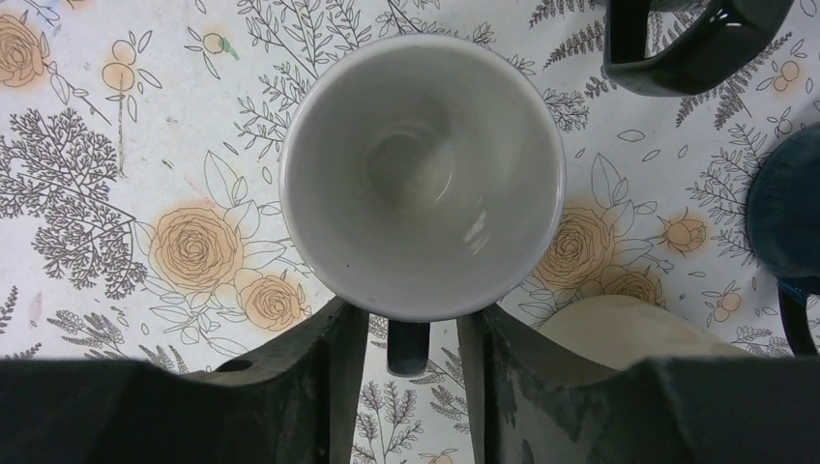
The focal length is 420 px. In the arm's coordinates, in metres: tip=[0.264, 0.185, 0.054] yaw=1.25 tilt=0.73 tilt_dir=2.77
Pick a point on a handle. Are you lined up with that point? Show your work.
Handle: at (408, 356)
Spot straight below the gripper: (411, 288)
Offset right in the picture ≈ -0.002 m
Offset up in the picture ≈ -0.017 m
Picture right, in the arm's axes = (cos(yaw), sin(yaw)) = (cos(1.25), sin(1.25)) = (0.315, 0.949)
Picture up, in the arm's axes = (-sin(yaw), cos(yaw)) = (-0.949, 0.315)
Move = offset right * picture right + offset up * picture up = -0.002 * (0.315, 0.949) + (-0.017) * (-0.949, 0.315) = (0.016, -0.007) m
Target = tip + move = (0.264, 0.185) + (0.016, -0.007) = (0.280, 0.178) m
Length of the move = sqrt(0.016^2 + (-0.007)^2) = 0.017 m
Lined up (within 0.02 m)? 0.017 < 0.02, so yes
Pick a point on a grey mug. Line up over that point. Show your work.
Grey mug: at (422, 180)
Spot straight below the gripper: (411, 288)
Offset right in the picture ≈ 0.004 m
Offset up in the picture ≈ 0.038 m
Picture right, in the arm's axes = (cos(yaw), sin(yaw)) = (cos(1.25), sin(1.25)) = (0.315, 0.949)
Picture up, in the arm's axes = (-sin(yaw), cos(yaw)) = (-0.949, 0.315)
Move = offset right * picture right + offset up * picture up = 0.004 * (0.315, 0.949) + 0.038 * (-0.949, 0.315) = (-0.035, 0.016) m
Target = tip + move = (0.264, 0.185) + (-0.035, 0.016) = (0.229, 0.201) m
Length of the move = sqrt((-0.035)^2 + 0.016^2) = 0.038 m
Lined up to begin with (within 0.02 m)? 0.038 >= 0.02, so no
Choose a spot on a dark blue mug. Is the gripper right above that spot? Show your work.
Dark blue mug: at (789, 203)
Spot straight below the gripper: (411, 288)
Offset right in the picture ≈ 0.160 m
Offset up in the picture ≈ 0.028 m
Picture right, in the arm's axes = (cos(yaw), sin(yaw)) = (cos(1.25), sin(1.25)) = (0.315, 0.949)
Picture up, in the arm's axes = (-sin(yaw), cos(yaw)) = (-0.949, 0.315)
Move = offset right * picture right + offset up * picture up = 0.160 * (0.315, 0.949) + 0.028 * (-0.949, 0.315) = (0.024, 0.161) m
Target = tip + move = (0.264, 0.185) + (0.024, 0.161) = (0.288, 0.346) m
Length of the move = sqrt(0.024^2 + 0.161^2) = 0.163 m
Lined up (within 0.02 m)? 0.163 >= 0.02, so no
